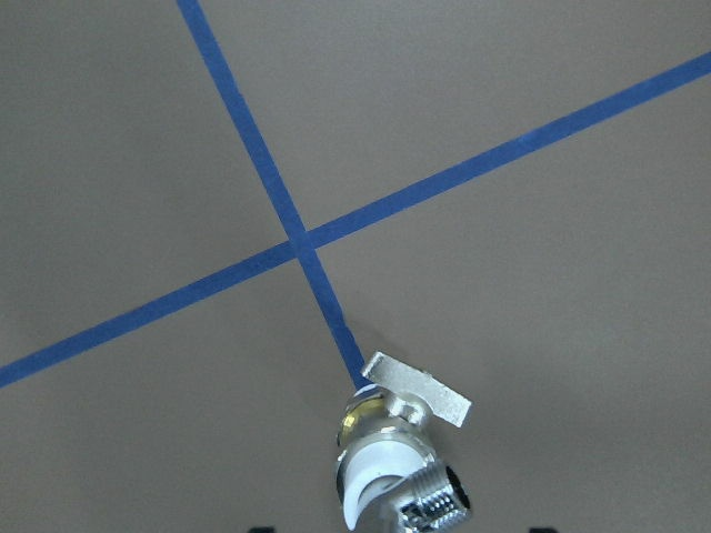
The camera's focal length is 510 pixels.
<question>Is distance camera to the spot at (327, 365) smaller than 0.54 meters? True or false?</question>
<answer>True.</answer>
<question>Is distance camera to the spot at (332, 492) smaller than 0.6 meters? True or false?</question>
<answer>True.</answer>
<question>Is distance camera to the spot at (30, 185) smaller than 0.1 meters? True or false?</question>
<answer>False.</answer>
<question>Is distance camera to the spot at (403, 244) smaller than 0.1 meters? True or false?</question>
<answer>False.</answer>
<question>Is distance camera to the spot at (389, 26) smaller than 0.4 meters? True or false?</question>
<answer>True.</answer>
<question>Is distance camera to the spot at (336, 337) smaller than 0.1 meters? True or false?</question>
<answer>False.</answer>
